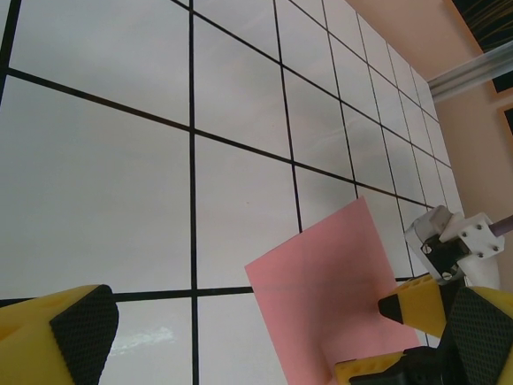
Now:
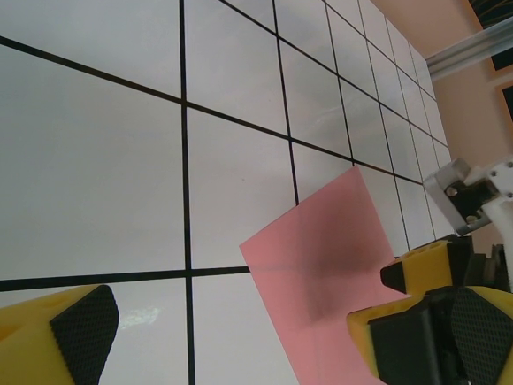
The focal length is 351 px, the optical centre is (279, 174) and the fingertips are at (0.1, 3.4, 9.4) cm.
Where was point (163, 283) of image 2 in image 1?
[168, 302]
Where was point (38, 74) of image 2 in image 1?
[51, 103]
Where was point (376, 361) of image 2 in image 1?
out of view
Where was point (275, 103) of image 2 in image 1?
[278, 128]
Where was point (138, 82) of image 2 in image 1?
[148, 112]
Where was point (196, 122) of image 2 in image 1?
[204, 148]
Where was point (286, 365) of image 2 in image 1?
out of view
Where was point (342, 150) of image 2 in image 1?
[345, 172]
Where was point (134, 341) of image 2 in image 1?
[141, 360]
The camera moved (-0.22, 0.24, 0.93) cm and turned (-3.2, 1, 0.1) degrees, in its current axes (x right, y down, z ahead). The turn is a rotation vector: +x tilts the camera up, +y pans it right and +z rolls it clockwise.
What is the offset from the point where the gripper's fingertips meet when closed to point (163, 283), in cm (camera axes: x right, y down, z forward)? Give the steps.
In image 1: (168, 302)
Lens distortion: small
Without the rotation = (168, 302) rotated by (3.2, -1, -0.1) degrees = (164, 281)
Parallax in y = 281 − 283 = -2 px, too small to triangulate
Depth by eye ≈ 17.2 cm
Right of the camera = (x − centre x) × depth / focal length = (163 − 279) × 17.2 / 351 = -5.7 cm
Down from the camera = (y − centre y) × depth / focal length = (283 − 174) × 17.2 / 351 = 5.3 cm
From the fingertips = (right, down, depth) − fingertips = (-5.7, 5.3, 17.2) − (0.1, 3.4, 9.4) = (-5.8, 1.9, 7.8) cm
Between the fingers? no
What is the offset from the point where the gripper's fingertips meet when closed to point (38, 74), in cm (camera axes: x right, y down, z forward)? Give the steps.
In image 1: (51, 103)
Lens distortion: small
Without the rotation = (51, 103) rotated by (3.2, -1, -0.1) degrees = (39, 82)
Parallax in y = 82 − 74 = 8 px, too small to triangulate
Depth by eye ≈ 15.4 cm
Right of the camera = (x − centre x) × depth / focal length = (38 − 279) × 15.4 / 351 = -10.6 cm
Down from the camera = (y − centre y) × depth / focal length = (74 − 174) × 15.4 / 351 = -4.4 cm
From the fingertips = (right, down, depth) − fingertips = (-10.6, -4.4, 15.4) − (0.1, 3.4, 9.4) = (-10.7, -7.8, 6.0) cm
Between the fingers? no
